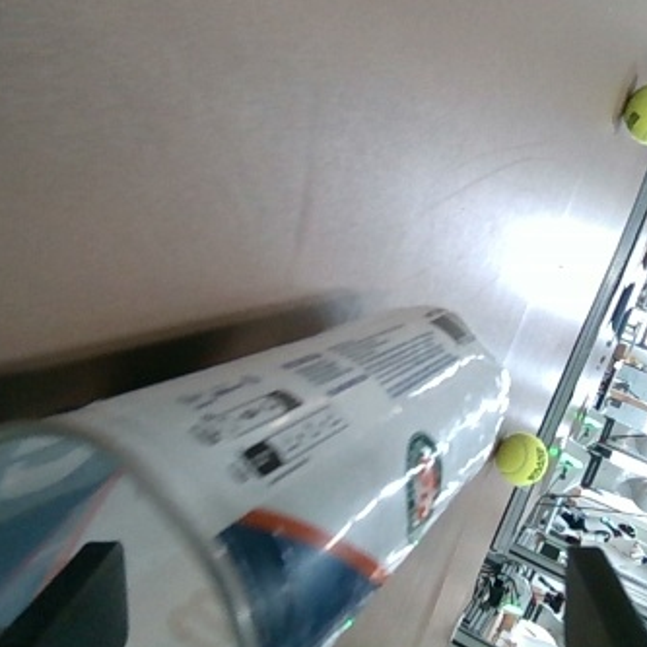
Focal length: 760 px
[request] In the gripper frame, how far must I translate up or down so I'm aligned with the can near (263,484)? Reply in plain English.
[reply] 2.8 centimeters up.
[request] Determine the left-right offset of the can near (263,484) from the fingertips. Reply in plain English.
[reply] Probably 1.5 centimeters left.
